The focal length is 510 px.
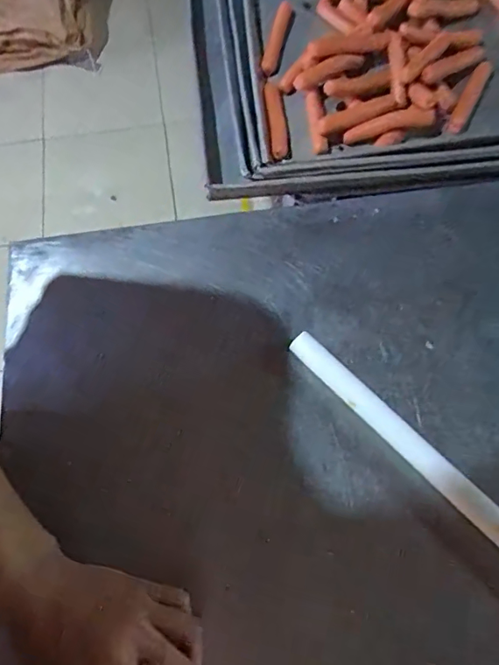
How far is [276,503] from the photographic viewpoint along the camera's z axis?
42.6cm

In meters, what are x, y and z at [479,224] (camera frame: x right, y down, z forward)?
(0.228, -0.107, 0.505)

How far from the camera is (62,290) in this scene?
48.5 centimetres

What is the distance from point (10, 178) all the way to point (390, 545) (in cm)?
165.7

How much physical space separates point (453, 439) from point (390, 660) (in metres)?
0.176

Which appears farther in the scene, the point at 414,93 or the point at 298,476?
the point at 414,93

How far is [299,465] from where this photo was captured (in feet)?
1.395

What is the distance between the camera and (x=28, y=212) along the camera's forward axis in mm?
1602

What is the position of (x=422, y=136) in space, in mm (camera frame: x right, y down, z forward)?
(179, -202, 525)

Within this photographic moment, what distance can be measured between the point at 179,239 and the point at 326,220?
0.150 meters

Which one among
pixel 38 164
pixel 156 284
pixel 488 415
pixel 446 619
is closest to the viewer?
pixel 446 619

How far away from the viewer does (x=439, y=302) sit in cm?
47.0

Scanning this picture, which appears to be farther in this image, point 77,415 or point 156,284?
point 156,284

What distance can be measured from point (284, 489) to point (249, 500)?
0.030 metres

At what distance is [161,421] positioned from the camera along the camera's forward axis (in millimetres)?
433

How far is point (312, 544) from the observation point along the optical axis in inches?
16.47

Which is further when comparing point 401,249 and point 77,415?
point 401,249

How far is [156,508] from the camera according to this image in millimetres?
428

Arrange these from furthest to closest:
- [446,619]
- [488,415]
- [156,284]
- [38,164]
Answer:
[38,164] > [156,284] > [488,415] > [446,619]

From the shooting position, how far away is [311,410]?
429mm

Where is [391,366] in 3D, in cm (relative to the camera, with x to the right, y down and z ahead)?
(12.3, 2.9, 44.1)

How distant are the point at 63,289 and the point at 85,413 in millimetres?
130

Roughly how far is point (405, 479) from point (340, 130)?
14.05 inches
